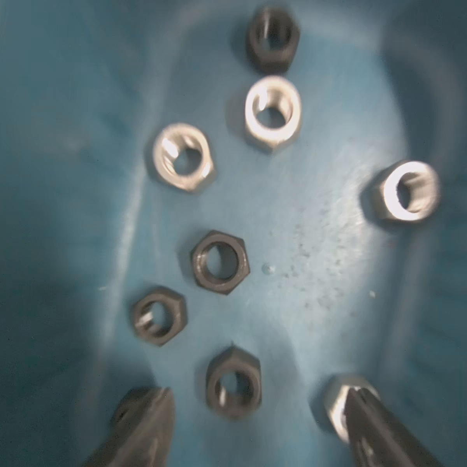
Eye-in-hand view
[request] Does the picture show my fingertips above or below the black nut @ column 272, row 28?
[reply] below
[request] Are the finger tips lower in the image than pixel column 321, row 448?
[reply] no
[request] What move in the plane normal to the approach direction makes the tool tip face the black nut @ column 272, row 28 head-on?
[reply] right by 0.9 cm; up by 11.5 cm
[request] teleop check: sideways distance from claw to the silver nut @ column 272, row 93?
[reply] right by 0.9 cm
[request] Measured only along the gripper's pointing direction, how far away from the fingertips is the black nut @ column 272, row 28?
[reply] 7.5 cm
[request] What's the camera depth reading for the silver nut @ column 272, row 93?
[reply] 10.9 cm
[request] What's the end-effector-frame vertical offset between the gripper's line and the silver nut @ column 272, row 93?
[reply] up by 9.2 cm
